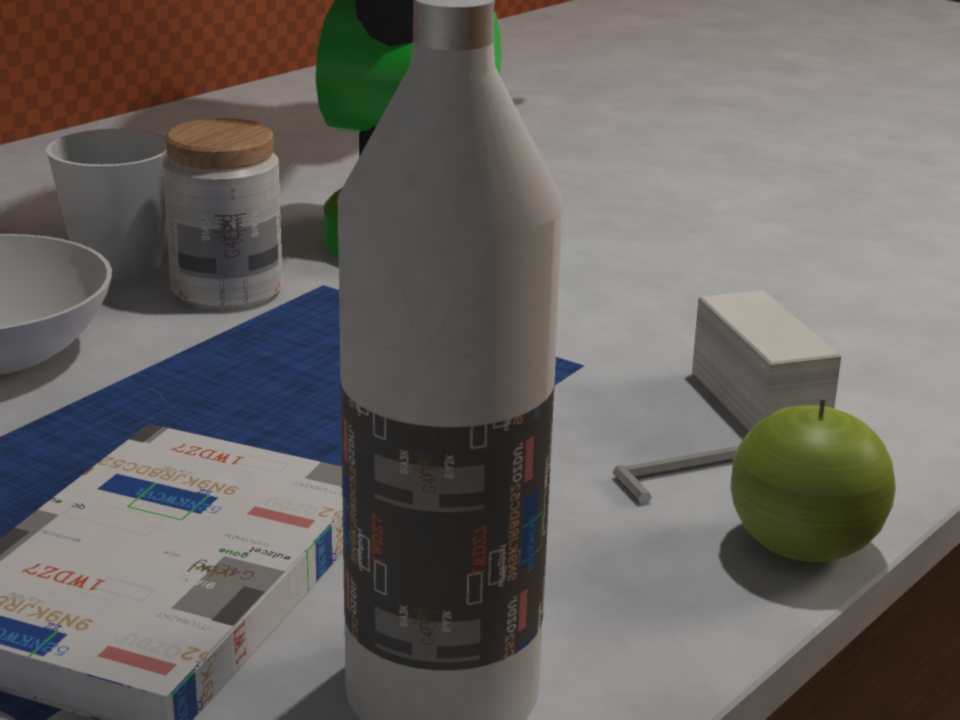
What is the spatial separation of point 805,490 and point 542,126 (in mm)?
793

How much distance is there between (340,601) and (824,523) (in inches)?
9.50

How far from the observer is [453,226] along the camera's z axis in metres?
0.574

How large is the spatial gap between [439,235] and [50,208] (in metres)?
0.770

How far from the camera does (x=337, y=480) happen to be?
0.829 meters

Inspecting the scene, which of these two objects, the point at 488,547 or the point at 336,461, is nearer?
the point at 488,547

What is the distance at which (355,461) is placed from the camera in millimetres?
635

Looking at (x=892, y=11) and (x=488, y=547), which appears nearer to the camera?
(x=488, y=547)

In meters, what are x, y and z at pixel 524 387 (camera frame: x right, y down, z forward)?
(0.017, 0.011, 0.613)

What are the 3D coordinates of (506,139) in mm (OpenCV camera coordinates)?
(10, -82, 584)

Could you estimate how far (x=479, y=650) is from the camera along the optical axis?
0.655m

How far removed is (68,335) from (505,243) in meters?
0.474

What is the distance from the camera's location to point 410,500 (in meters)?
0.623

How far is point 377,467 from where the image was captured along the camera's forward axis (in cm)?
62.5

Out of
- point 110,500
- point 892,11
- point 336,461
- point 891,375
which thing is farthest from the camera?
point 892,11

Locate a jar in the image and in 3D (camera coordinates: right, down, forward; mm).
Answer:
(223, 213), at (-172, -98, 1052)

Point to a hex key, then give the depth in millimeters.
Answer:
(667,467), 890 millimeters

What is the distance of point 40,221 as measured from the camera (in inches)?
48.72

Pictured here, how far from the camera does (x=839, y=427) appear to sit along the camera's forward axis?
78.6 cm
